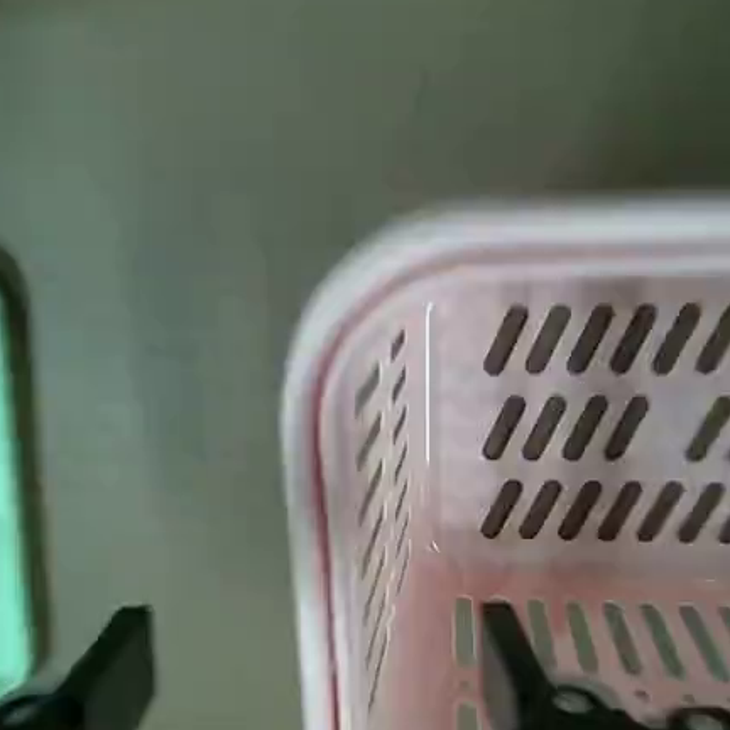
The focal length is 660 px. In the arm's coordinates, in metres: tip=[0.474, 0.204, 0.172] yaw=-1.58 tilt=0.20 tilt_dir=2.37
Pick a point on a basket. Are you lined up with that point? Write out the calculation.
Basket: at (604, 418)
Where the gripper would land: (330, 587)
Offset right in the picture ≈ 0.098 m
Offset up in the picture ≈ 0.003 m
Picture right, in the arm's axes = (cos(yaw), sin(yaw)) = (cos(-1.58), sin(-1.58)) = (-0.009, -1.000)
Picture up, in the arm's axes = (-sin(yaw), cos(yaw)) = (1.000, -0.009)
Move = offset right × picture right + offset up × picture up = 0.098 × (-0.009, -1.000) + 0.003 × (1.000, -0.009) = (0.002, -0.098) m
Goal = tip + move = (0.474, 0.204) + (0.002, -0.098) = (0.476, 0.106) m
Length of the move = √(0.002² + (-0.098)²) = 0.098 m
Lined up (within 0.02 m)? 0.098 ≥ 0.02, so no
